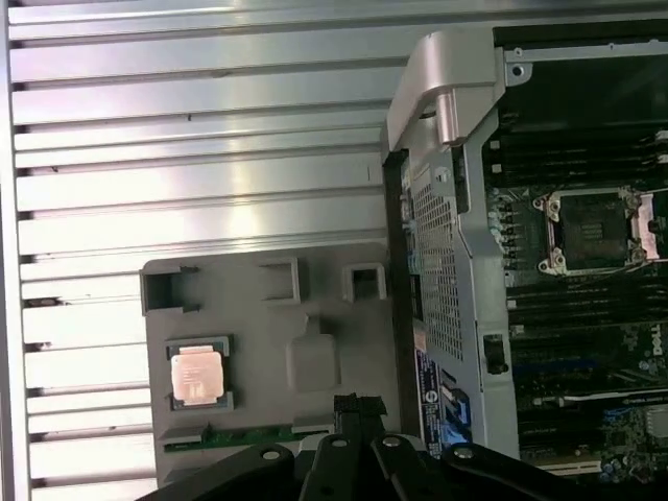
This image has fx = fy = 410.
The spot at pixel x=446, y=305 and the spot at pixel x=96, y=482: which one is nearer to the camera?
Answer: the spot at pixel x=446, y=305
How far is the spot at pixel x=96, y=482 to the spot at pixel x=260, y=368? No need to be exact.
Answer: 7 inches
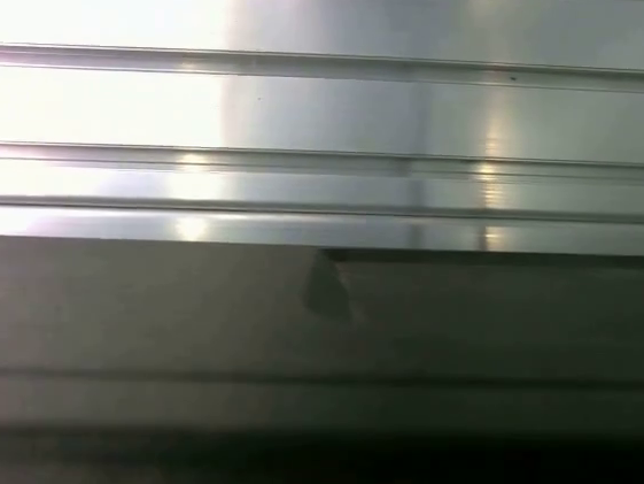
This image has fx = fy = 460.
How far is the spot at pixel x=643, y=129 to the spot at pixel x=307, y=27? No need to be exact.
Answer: 6 inches
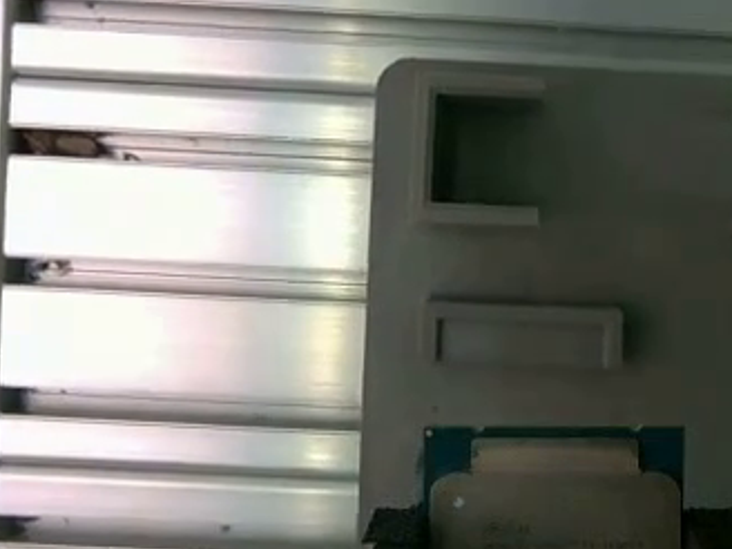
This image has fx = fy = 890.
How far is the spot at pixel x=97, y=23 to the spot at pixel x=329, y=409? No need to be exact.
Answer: 5 inches
